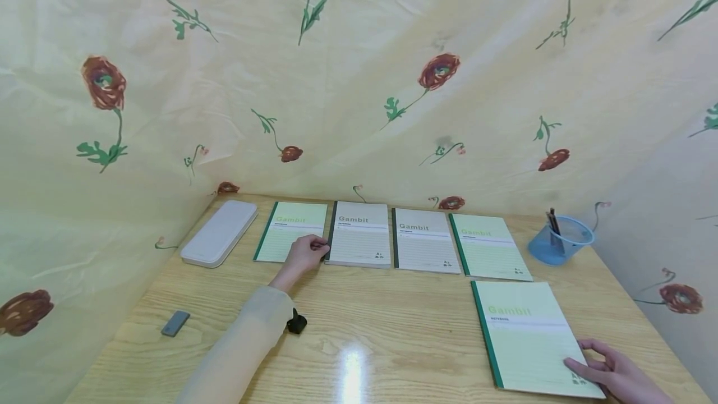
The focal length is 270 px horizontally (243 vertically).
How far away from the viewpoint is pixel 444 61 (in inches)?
18.51

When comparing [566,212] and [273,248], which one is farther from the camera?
[566,212]

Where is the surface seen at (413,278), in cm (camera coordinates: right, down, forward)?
(13.8, 18.3, 57.5)

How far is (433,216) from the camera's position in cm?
72.5

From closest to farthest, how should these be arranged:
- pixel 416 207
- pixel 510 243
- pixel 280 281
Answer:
pixel 280 281
pixel 510 243
pixel 416 207

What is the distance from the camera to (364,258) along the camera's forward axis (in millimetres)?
595

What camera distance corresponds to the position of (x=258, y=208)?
728mm

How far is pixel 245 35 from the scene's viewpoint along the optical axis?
45.3 centimetres

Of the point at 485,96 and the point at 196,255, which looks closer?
the point at 485,96

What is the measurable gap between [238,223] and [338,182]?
0.276 meters

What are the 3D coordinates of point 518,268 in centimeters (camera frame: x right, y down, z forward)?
(37.6, 16.4, 59.5)

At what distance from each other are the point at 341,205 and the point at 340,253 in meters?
0.170

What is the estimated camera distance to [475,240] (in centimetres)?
65.6

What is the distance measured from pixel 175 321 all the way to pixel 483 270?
24.59 inches

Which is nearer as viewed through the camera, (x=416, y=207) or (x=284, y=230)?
(x=284, y=230)

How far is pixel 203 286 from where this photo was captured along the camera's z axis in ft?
1.794

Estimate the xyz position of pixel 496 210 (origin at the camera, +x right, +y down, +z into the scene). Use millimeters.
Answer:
(407, 27, 737)

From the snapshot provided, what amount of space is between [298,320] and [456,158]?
0.509 meters

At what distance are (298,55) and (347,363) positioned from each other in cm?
59.3

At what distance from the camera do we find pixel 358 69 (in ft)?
1.577

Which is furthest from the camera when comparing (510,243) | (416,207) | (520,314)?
(416,207)

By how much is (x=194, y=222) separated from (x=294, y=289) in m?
0.331

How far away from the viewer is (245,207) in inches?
27.47
